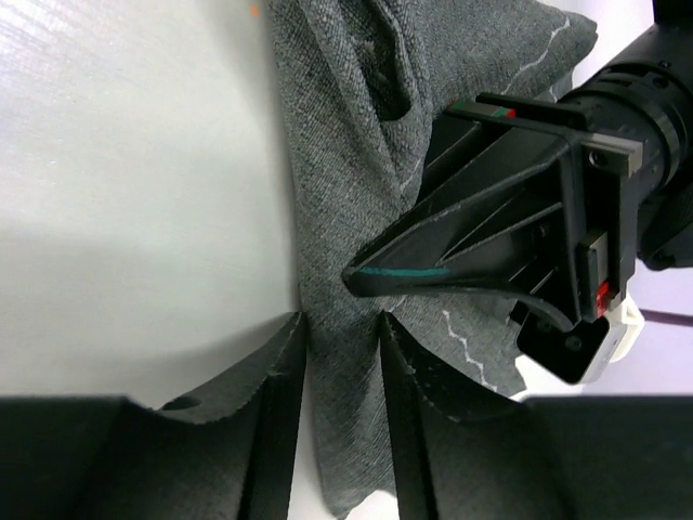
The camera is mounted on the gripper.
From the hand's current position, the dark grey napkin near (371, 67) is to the right.
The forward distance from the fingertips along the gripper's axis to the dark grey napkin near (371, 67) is 4.3 cm.
